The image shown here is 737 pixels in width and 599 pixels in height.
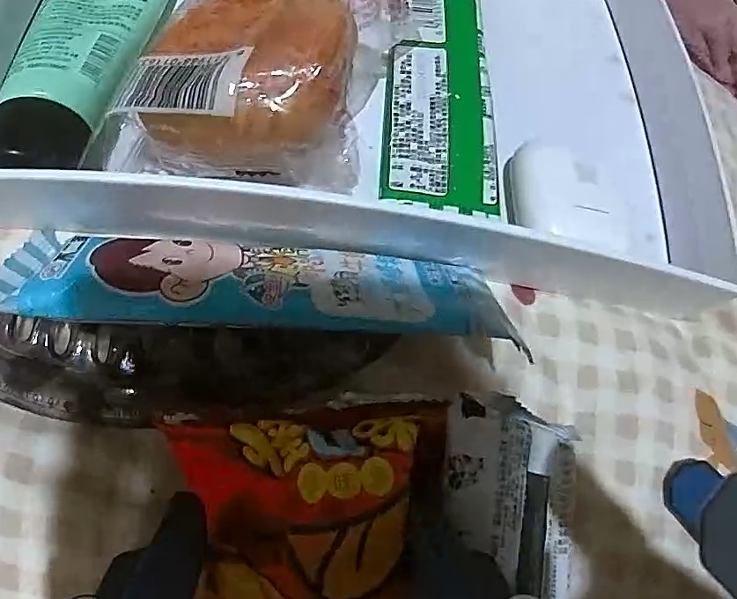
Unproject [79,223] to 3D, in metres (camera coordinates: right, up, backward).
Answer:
(-0.078, 0.023, -0.133)

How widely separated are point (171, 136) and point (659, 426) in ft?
0.532

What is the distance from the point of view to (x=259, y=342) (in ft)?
0.430

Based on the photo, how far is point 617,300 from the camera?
0.553 feet

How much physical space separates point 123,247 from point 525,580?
126 mm

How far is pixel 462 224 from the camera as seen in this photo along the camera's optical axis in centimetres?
13.0

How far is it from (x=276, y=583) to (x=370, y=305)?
63 millimetres

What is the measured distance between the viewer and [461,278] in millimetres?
144

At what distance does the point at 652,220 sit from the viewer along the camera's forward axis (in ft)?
0.635

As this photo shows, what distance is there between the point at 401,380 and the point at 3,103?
13.6 centimetres

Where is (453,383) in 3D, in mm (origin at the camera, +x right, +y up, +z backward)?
(24, -23, -151)

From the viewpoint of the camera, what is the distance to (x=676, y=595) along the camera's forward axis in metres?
0.130

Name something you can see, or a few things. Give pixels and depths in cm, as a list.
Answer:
- white box (316, 209): 12.6 cm
- red snack bag (316, 526): 10.1 cm

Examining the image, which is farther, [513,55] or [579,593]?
[513,55]

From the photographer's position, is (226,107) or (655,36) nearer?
(226,107)

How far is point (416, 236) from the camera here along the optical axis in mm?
137

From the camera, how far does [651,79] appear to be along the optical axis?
8.08 inches

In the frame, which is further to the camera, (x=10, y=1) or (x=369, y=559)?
(x=10, y=1)
